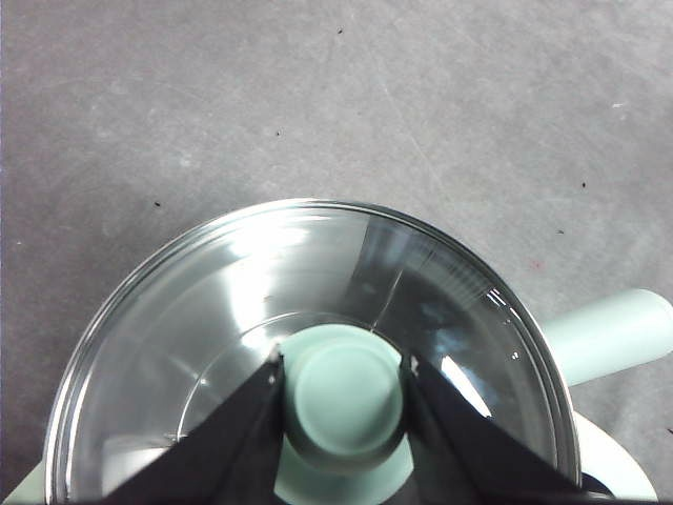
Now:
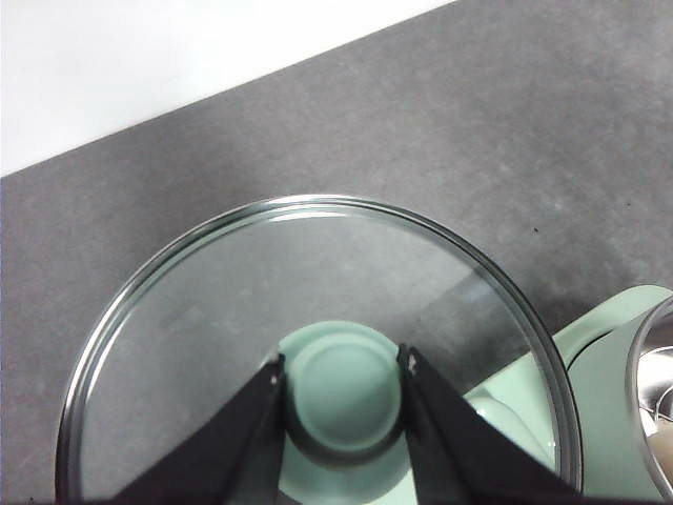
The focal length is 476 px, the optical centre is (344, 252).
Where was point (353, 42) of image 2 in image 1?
out of view
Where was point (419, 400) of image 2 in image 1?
on the gripper
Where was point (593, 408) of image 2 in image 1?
hidden
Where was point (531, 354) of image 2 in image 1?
moved
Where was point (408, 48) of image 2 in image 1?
out of view
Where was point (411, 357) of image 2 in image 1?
on the gripper
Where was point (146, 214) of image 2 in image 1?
out of view
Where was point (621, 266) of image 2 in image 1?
hidden
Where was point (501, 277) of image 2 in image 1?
moved
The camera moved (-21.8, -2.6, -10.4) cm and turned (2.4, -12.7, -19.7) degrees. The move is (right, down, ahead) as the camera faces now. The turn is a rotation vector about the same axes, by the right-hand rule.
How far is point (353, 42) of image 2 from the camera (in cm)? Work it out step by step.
Match in image 1: out of view, so can't triangulate
Estimated depth ≈ 54.0 cm
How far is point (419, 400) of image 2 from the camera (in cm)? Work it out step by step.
Match in image 1: it moves with the camera, so can't triangulate
Estimated depth ≈ 9.6 cm
